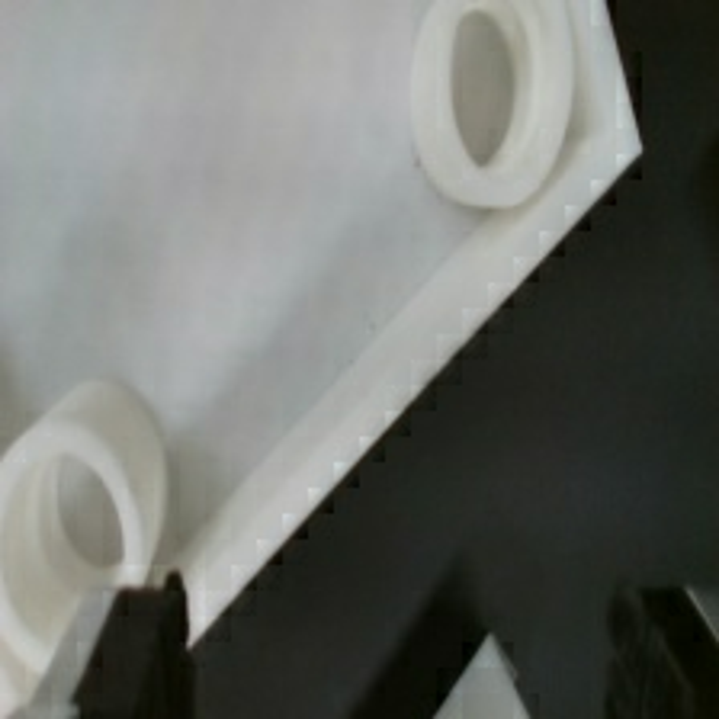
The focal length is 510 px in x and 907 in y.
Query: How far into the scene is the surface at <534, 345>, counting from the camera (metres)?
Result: 0.154 m
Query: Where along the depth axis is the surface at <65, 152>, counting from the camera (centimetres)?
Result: 12.6 cm
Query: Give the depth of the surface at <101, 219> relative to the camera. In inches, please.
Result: 5.1 in
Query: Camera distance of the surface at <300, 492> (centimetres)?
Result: 11.5 cm
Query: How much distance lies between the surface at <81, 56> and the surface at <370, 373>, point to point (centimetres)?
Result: 8.3 cm
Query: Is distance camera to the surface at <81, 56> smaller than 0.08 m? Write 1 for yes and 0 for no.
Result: 0
